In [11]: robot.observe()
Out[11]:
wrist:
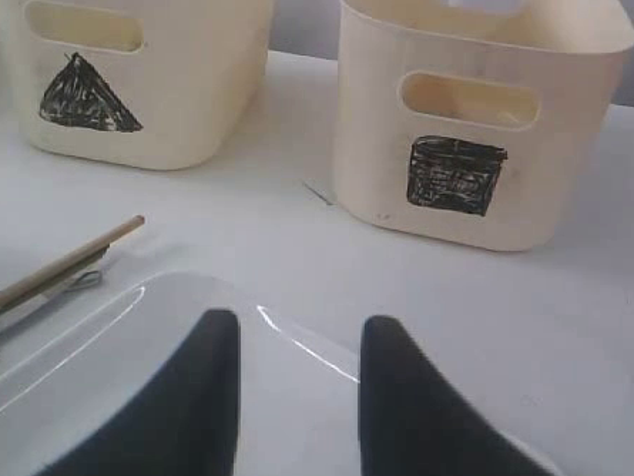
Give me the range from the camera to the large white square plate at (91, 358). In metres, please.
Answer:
Roughly 0.338m.
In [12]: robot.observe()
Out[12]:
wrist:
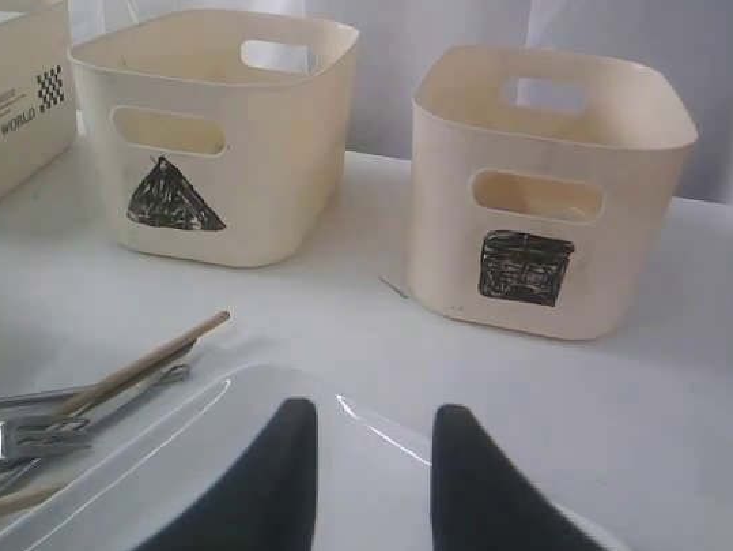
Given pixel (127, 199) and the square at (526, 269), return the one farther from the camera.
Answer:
Pixel (127, 199) is the farther one.
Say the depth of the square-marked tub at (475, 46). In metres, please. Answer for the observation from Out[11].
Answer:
That's 0.344m.
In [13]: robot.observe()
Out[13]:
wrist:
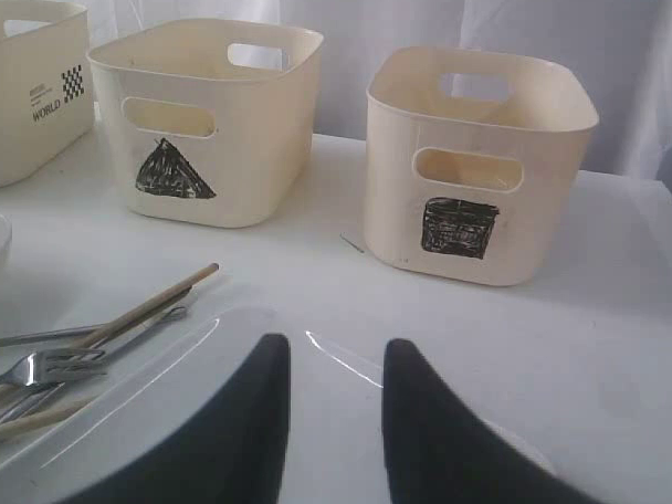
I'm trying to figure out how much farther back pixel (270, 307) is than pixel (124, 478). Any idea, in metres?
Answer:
Just about 0.330m.
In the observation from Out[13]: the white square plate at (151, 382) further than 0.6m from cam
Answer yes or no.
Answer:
no
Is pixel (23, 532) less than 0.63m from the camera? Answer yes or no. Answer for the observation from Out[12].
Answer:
yes
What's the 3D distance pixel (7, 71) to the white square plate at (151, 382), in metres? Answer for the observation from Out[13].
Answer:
Looks like 0.336m.
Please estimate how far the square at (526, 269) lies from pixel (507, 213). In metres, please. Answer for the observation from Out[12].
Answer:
0.040m
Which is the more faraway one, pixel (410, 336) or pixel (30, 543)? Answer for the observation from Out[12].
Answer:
Pixel (410, 336) is farther.
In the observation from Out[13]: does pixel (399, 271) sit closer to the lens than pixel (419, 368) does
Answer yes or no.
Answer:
no
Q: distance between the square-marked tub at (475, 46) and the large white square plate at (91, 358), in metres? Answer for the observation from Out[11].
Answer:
approx 0.239m
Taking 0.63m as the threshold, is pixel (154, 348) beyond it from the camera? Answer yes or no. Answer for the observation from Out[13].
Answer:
no
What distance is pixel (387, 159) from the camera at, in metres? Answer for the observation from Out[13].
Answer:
Around 0.389m.
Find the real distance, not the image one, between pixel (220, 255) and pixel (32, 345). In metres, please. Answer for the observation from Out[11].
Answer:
Close to 0.114m.
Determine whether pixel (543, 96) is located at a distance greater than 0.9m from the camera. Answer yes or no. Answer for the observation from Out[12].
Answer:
no
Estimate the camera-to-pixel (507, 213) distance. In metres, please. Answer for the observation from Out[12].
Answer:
Somewhere near 0.380m.
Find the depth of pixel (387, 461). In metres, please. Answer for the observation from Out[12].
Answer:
About 0.336m from the camera.
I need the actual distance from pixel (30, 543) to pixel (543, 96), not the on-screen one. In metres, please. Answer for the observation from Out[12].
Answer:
Roughly 0.508m in a straight line.
